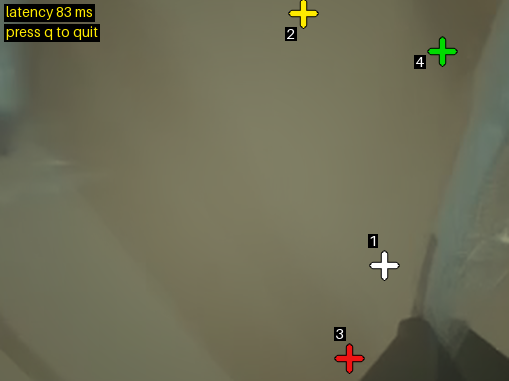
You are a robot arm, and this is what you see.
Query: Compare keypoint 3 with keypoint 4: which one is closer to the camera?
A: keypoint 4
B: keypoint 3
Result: A: keypoint 4
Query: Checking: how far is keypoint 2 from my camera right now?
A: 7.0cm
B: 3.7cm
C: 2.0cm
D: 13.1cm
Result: D: 13.1cm
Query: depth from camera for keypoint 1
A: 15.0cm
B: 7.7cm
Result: A: 15.0cm
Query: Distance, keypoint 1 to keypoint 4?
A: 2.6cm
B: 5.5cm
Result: B: 5.5cm
